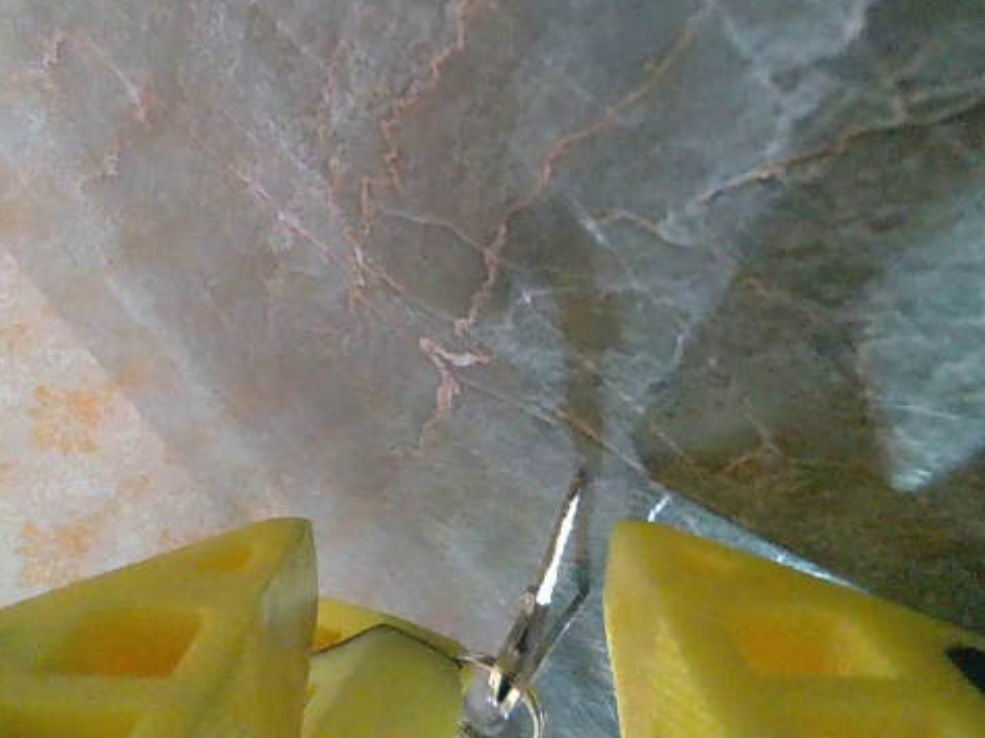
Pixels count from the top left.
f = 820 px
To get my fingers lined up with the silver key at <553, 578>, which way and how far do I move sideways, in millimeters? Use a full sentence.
To line the gripper up with the silver key at <553, 578>, it needs to move 12 mm to the right.
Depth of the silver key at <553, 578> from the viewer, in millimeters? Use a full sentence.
From the lens, the silver key at <553, 578> is about 110 mm away.
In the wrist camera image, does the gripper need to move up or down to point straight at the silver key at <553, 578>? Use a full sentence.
To line up on the silver key at <553, 578>, the camera view shows the gripper should go down.
